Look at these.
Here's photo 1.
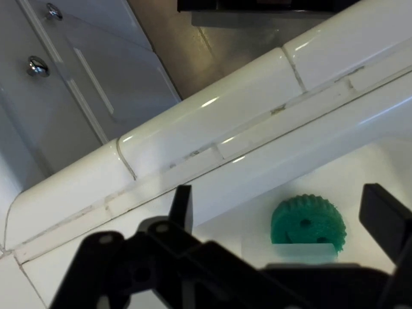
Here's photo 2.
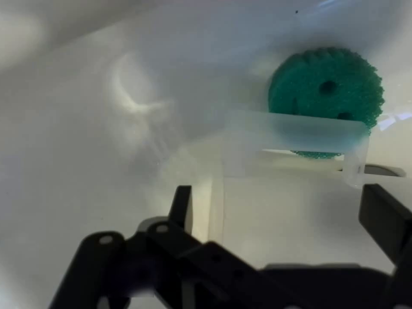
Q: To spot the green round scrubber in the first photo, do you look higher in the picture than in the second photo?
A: no
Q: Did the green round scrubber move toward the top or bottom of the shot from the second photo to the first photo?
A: bottom
